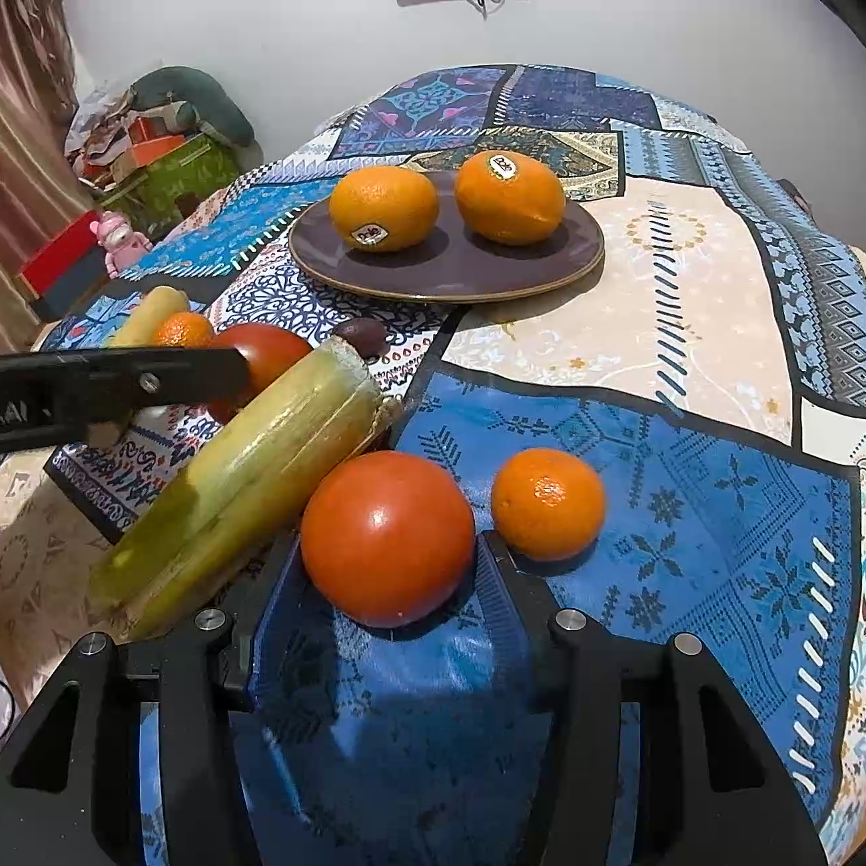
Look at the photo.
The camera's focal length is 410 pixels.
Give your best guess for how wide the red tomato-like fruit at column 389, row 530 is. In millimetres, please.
44 mm
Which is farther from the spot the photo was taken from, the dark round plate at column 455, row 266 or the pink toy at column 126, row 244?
the pink toy
